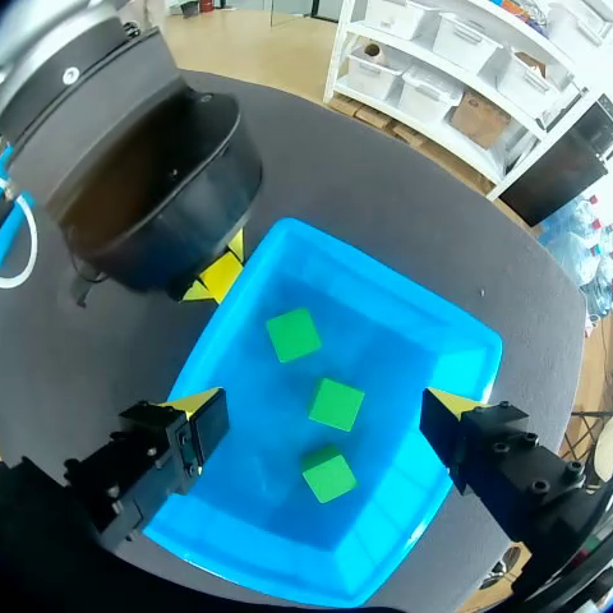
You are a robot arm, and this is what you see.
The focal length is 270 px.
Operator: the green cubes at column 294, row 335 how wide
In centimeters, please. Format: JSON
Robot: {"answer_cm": 3}
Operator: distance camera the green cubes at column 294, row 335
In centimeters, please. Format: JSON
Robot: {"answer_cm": 17}
